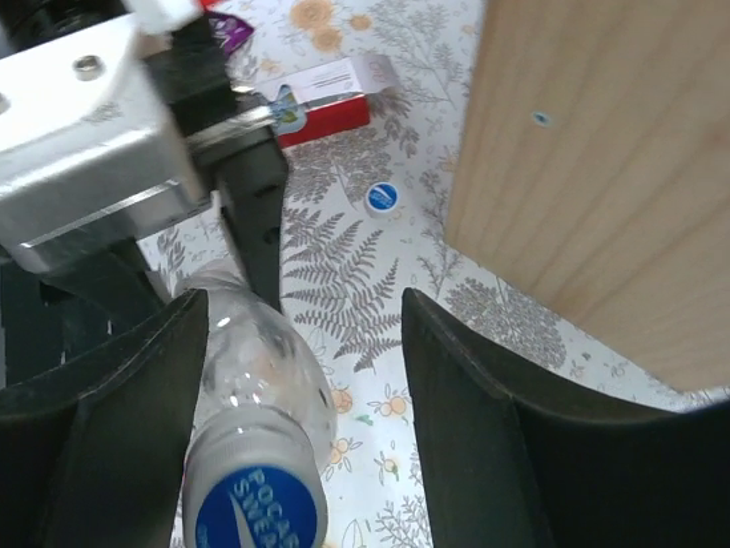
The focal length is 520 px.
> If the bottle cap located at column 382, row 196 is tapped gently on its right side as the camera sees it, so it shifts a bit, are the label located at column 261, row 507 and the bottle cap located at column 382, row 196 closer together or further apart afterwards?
closer together
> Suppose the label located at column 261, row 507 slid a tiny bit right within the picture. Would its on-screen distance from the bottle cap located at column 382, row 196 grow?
no
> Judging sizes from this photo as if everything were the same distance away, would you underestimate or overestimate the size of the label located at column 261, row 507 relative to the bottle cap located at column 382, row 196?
overestimate
